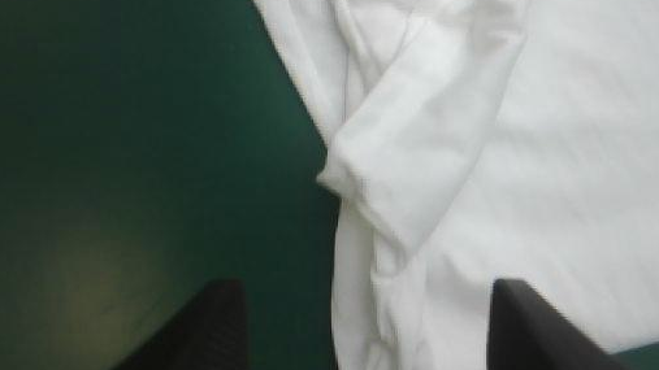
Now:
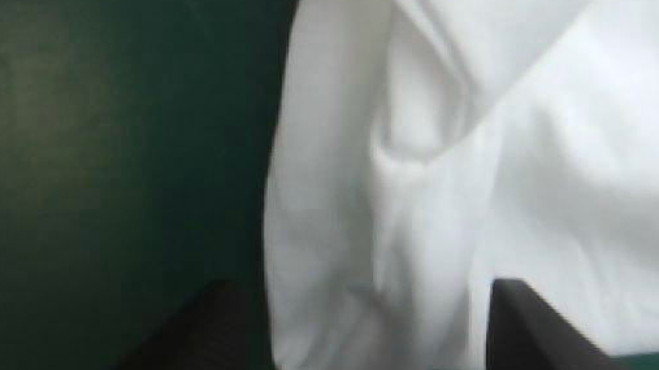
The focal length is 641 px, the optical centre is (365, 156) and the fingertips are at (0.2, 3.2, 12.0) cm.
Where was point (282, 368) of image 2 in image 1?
out of view
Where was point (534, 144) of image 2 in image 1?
[446, 269]
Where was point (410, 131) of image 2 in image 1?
[384, 267]
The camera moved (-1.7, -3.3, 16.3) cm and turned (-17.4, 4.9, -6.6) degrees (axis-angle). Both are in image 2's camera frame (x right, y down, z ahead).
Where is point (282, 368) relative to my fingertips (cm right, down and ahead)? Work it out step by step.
Same point in image 1: out of view, so can't triangulate
Estimated depth: about 13.9 cm
Right of the camera = (x - centre x) * depth / focal length = (282 - 365) * 13.9 / 641 = -1.8 cm
Down from the camera = (y - centre y) * depth / focal length = (368 - 156) * 13.9 / 641 = 4.6 cm
Offset = (right, down, depth) - fingertips = (-1.8, 4.6, 13.9) - (0.2, 3.2, 12.0) = (-2.0, 1.4, 1.9) cm
Would closing now pinch that exact spot? no
